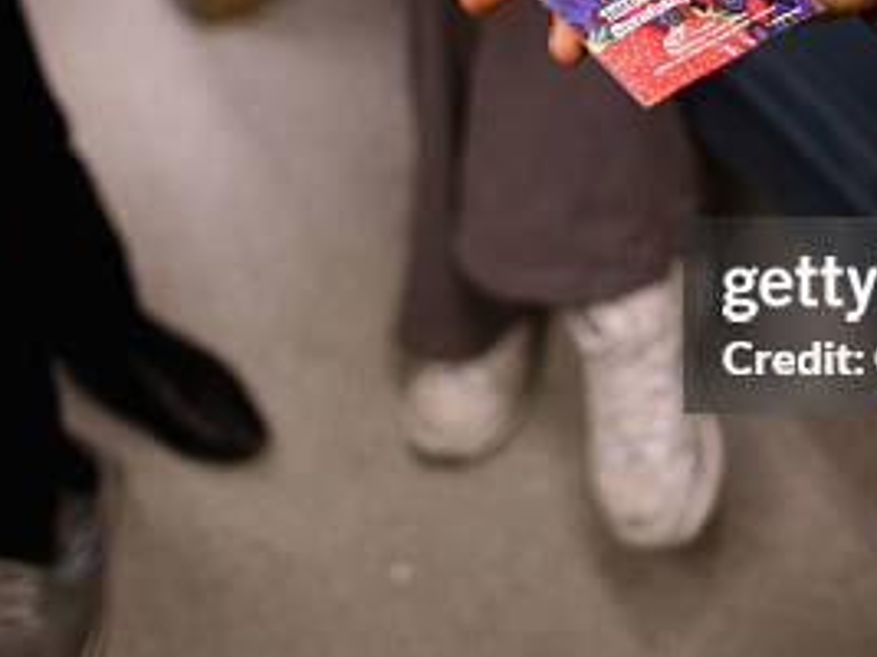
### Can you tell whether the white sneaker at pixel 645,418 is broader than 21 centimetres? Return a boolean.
false

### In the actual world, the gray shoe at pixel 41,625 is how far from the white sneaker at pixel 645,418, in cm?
48

